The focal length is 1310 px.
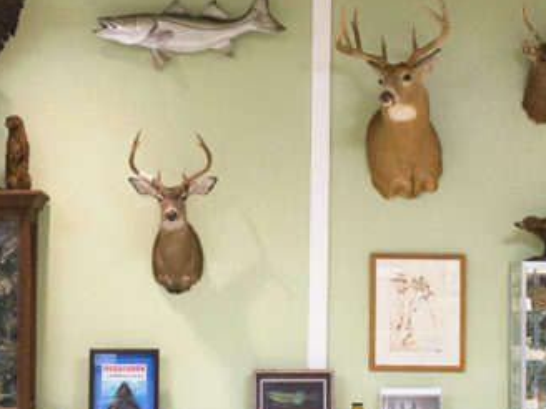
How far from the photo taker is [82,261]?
600 cm

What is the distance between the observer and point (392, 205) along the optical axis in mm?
6067

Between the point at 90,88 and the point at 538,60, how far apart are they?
206 cm

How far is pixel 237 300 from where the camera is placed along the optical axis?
19.8 ft

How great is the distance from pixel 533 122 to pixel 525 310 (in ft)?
2.97

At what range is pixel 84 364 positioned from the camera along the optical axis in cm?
598

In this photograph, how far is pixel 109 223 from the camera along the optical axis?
6011 mm

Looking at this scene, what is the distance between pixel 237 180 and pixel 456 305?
1164 millimetres

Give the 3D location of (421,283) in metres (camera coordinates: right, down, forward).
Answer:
(0.69, 0.36, 6.04)

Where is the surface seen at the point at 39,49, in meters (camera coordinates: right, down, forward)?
(-1.08, -0.72, 6.03)

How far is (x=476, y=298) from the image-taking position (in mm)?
6061

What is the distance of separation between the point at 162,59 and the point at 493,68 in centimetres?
154

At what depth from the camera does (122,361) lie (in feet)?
19.3

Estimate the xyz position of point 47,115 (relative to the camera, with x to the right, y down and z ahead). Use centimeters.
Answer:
(-104, -41, 603)

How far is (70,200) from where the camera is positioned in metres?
6.02

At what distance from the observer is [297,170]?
606 centimetres

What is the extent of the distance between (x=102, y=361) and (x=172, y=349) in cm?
33

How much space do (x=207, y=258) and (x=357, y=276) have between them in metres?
0.70
